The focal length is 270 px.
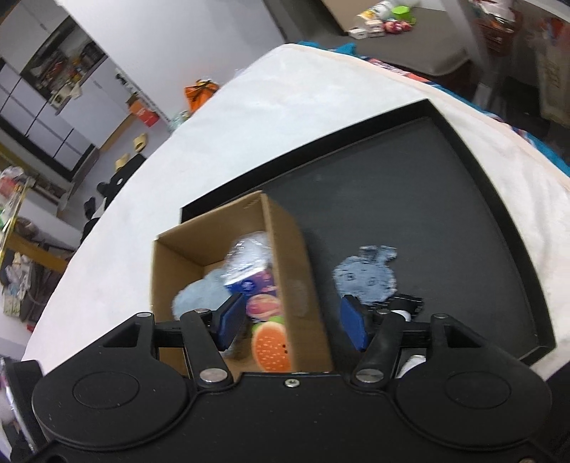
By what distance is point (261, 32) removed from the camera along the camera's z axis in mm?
1223

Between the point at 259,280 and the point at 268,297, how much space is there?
0.065 ft

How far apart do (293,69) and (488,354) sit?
1.876 ft

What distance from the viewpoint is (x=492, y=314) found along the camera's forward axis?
196mm

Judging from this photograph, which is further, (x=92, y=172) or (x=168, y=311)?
(x=92, y=172)

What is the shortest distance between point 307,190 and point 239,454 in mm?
314

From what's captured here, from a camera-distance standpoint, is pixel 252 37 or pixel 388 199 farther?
pixel 252 37

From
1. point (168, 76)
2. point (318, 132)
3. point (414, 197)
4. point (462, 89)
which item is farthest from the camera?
point (168, 76)

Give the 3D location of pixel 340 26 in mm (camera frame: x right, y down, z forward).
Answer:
(128, -557, 541)

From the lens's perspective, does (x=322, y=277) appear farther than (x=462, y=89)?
No

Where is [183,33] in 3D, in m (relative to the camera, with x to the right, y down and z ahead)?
(-0.567, -1.046, 0.995)

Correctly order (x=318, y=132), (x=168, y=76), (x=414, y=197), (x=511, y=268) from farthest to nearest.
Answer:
(x=168, y=76) → (x=318, y=132) → (x=414, y=197) → (x=511, y=268)

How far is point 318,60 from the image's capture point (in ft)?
1.495

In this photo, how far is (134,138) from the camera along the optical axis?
1761 mm

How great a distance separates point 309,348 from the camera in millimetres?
194

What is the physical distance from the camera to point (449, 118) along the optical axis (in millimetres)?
287

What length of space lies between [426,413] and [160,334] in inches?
3.36

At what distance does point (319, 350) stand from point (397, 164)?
0.747 feet

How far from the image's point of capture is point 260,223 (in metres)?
0.272

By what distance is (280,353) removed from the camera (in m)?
0.219

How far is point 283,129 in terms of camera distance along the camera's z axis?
0.410 m

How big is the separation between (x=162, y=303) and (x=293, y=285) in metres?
0.140

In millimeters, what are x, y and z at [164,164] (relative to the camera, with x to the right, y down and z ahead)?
(-284, -157, 527)
